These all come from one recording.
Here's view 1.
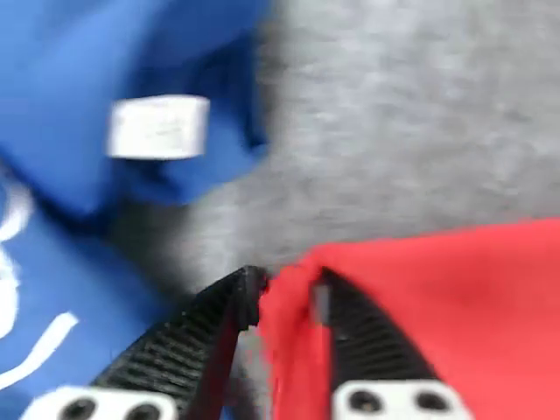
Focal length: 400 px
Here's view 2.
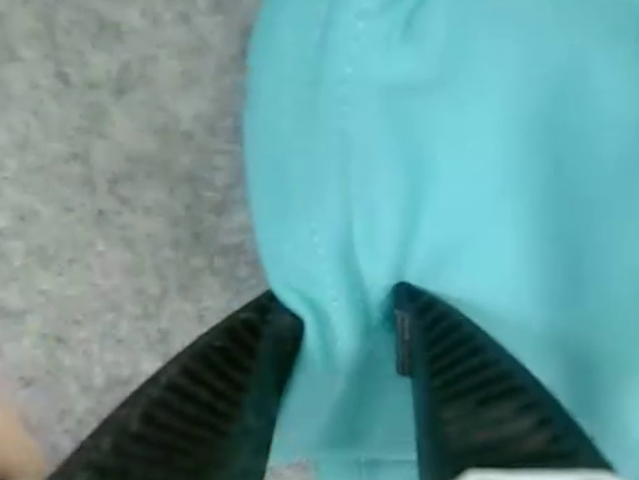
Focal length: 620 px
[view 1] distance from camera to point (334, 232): 11 cm
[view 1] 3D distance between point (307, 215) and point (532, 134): 6 cm
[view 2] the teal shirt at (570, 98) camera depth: 10 cm
